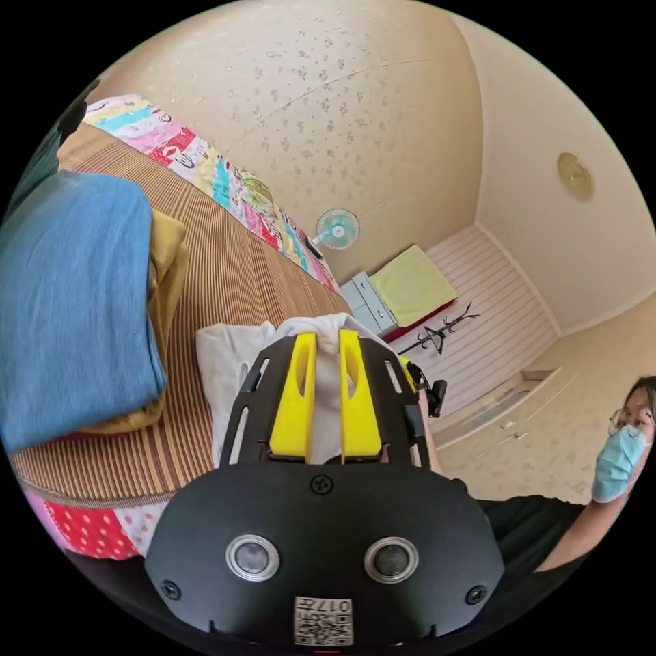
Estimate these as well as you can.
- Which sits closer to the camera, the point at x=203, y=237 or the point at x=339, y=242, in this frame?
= point at x=203, y=237
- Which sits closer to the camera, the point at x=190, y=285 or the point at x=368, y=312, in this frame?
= point at x=190, y=285
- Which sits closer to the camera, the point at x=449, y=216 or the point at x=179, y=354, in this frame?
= point at x=179, y=354
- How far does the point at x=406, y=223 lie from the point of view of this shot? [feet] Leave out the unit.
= 6.4
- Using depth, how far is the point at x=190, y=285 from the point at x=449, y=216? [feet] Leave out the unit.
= 9.4
